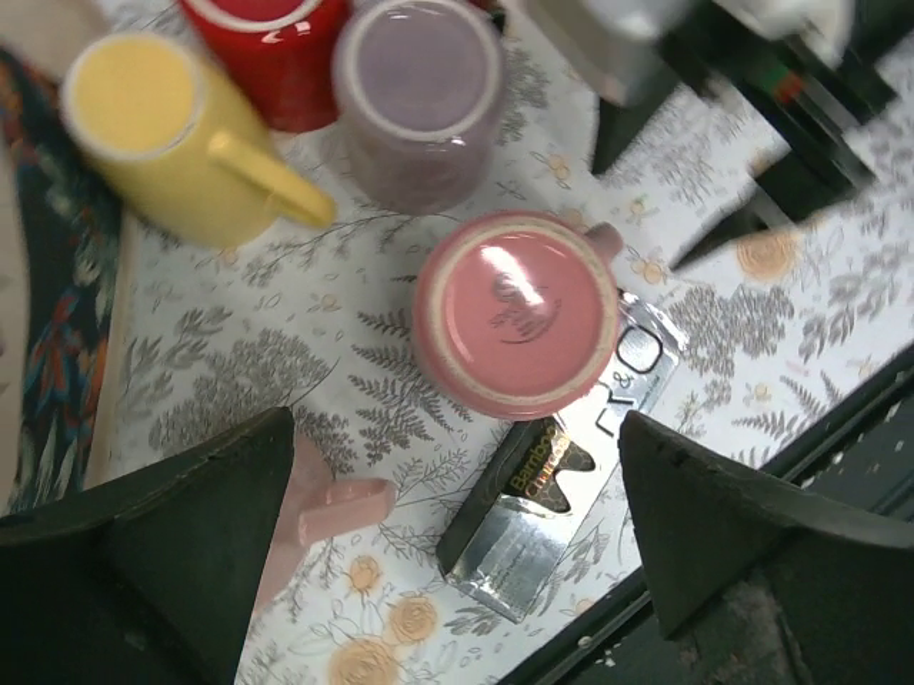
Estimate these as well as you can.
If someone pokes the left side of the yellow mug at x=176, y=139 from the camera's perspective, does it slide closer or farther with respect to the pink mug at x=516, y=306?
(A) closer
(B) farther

A

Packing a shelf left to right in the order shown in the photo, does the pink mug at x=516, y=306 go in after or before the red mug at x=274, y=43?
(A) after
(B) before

A

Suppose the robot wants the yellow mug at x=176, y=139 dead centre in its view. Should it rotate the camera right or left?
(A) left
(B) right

A

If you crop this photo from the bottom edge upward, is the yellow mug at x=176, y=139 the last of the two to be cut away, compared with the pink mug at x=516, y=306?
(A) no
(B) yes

B

